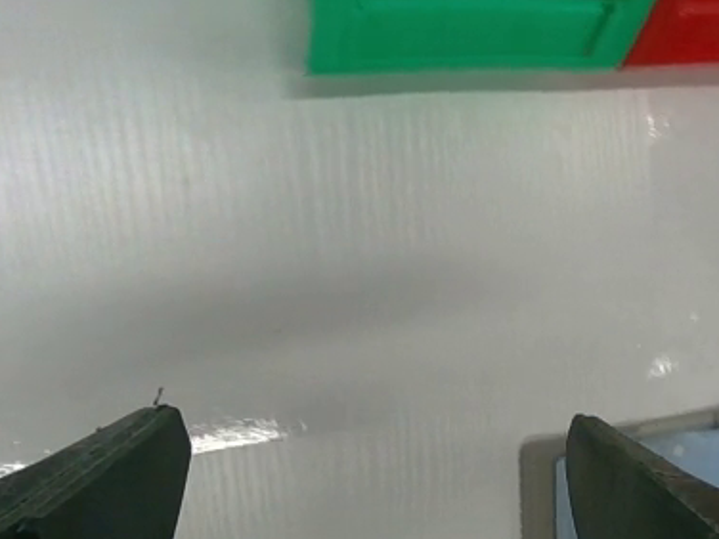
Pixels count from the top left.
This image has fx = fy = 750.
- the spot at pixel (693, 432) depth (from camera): 33.3 cm.
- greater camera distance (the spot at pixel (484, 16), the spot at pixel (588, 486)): The spot at pixel (484, 16).
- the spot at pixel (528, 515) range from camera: 31.3 cm.
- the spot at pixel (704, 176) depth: 33.4 cm.
